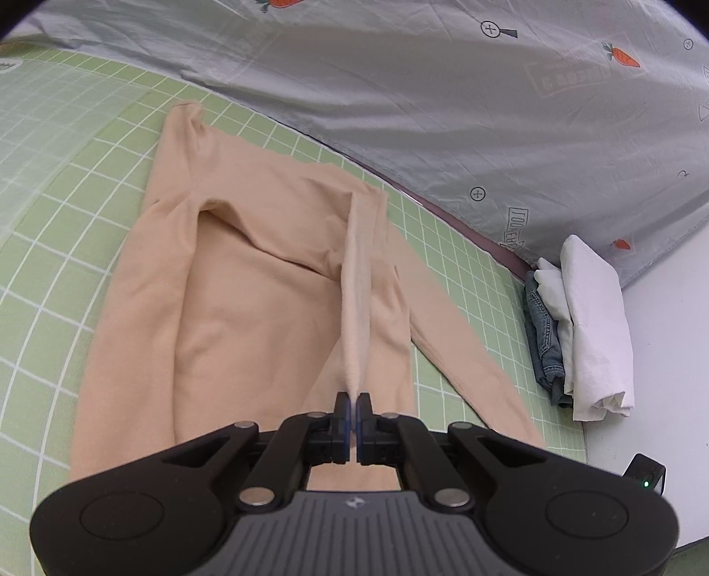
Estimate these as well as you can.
- Checking: how far is point <474, 363> from point <484, 440> in cm? Round it.
- 35 centimeters
- Is the camera more than 30 centimeters away from point <474, 363>?
- yes
- Tell me how far into the scene point <484, 440> sits, measured from the camera. Use cm. Round it.
- 9 centimeters
- From where this photo was taken, how far away is point <441, 124> in cm? Round it.
- 43 centimeters
- Now find how far point <423, 70> is from point <441, 124>. Use cm. Round it.
- 10 centimeters
- How far do you reckon point <452, 380> is from point <341, 87> in cm? Round it.
- 43 centimeters
